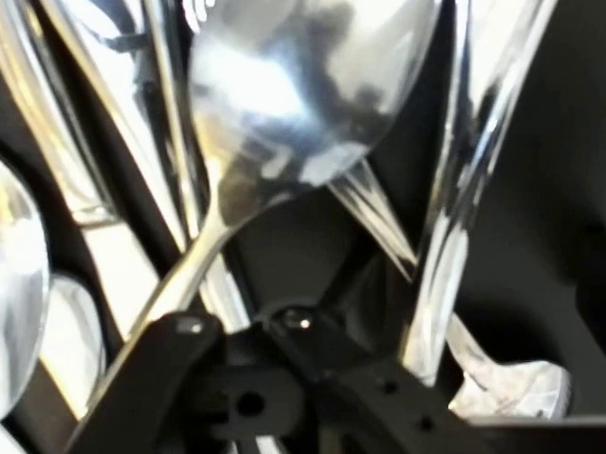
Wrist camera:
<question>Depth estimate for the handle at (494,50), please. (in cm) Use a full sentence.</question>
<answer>The z-distance from the camera to the handle at (494,50) is 13.5 cm.</answer>
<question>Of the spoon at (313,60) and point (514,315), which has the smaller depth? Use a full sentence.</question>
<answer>Checking the spoon at (313,60) against point (514,315), the one with less depth is the spoon at (313,60).</answer>
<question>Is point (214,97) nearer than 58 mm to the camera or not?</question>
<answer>No.</answer>
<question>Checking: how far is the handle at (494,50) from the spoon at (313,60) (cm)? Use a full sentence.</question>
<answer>Going straight from the handle at (494,50) to the spoon at (313,60) covers 4.3 cm.</answer>
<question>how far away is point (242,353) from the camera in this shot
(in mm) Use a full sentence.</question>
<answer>Point (242,353) appears at a camera distance of 113 mm.</answer>
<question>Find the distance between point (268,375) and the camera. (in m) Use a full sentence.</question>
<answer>In this image, the depth of point (268,375) is roughly 0.114 m.</answer>
